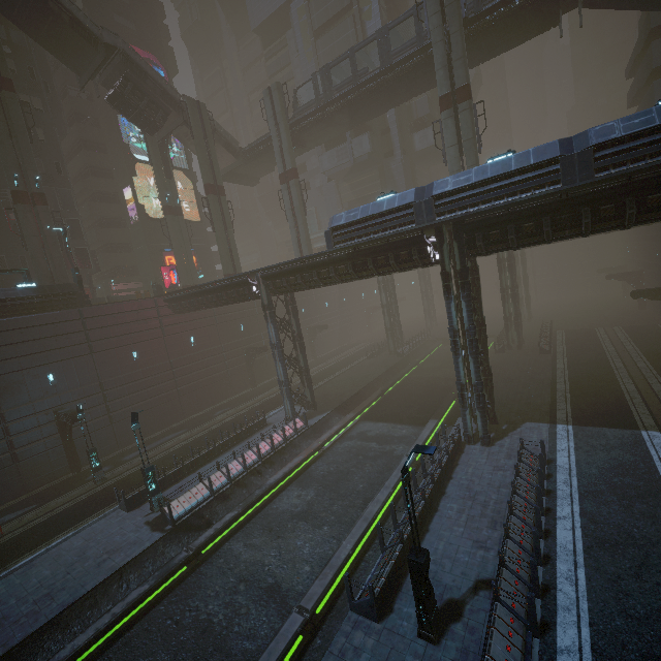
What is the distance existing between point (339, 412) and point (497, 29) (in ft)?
103

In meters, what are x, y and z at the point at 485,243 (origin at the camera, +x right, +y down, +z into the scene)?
(7.39, -4.15, 15.71)

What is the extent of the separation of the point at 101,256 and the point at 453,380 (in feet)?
138

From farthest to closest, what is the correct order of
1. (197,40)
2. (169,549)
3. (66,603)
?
1. (197,40)
2. (169,549)
3. (66,603)

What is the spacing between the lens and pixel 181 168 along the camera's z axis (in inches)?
1769

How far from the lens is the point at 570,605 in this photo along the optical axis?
9312 mm

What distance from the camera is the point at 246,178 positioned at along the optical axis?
43375mm

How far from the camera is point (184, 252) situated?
3872 cm

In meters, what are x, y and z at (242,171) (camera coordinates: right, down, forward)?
(-11.18, -20.07, 41.84)

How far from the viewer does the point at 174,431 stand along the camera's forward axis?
96.7 ft

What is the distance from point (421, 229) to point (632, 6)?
24.1m

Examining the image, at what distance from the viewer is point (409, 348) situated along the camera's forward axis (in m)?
42.1

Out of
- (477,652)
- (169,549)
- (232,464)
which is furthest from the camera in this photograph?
(232,464)

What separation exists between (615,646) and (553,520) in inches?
172

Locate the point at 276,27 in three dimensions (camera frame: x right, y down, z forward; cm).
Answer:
(-824, -4606, 5022)

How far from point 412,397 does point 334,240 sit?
17.1 m

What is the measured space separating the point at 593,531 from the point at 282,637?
36.2 ft

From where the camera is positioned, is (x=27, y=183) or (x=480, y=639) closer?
(x=480, y=639)

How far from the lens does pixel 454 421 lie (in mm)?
22906

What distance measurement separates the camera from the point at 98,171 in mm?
40156

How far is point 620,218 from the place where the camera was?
1315 centimetres

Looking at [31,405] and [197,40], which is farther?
[197,40]

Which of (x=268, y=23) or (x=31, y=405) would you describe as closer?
(x=31, y=405)
